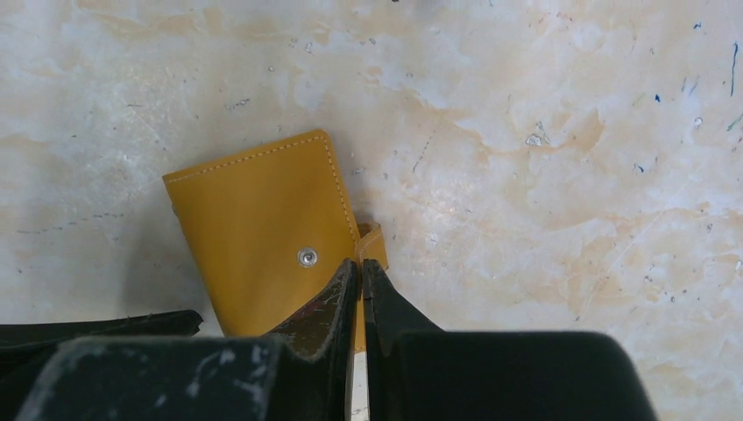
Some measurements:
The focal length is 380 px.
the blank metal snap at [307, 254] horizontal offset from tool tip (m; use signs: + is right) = -0.025
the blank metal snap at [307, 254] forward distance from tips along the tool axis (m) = 0.017
